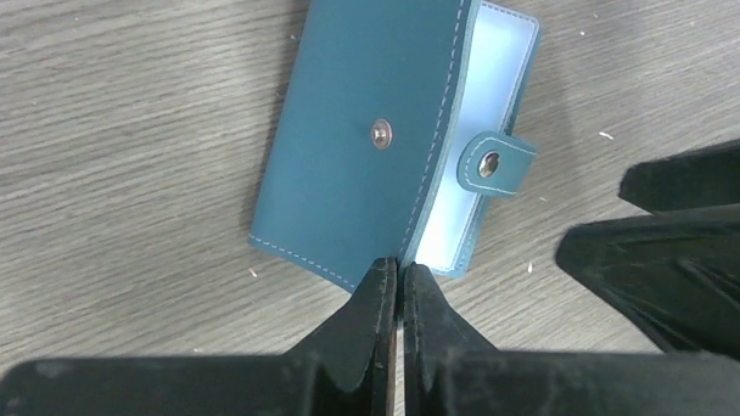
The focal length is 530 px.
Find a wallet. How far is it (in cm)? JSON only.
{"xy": [397, 153], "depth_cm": 14.4}
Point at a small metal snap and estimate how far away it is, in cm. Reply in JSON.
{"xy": [491, 159], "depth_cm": 17.6}
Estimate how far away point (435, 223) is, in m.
0.184
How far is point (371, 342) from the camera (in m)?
0.087
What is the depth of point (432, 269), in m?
0.199
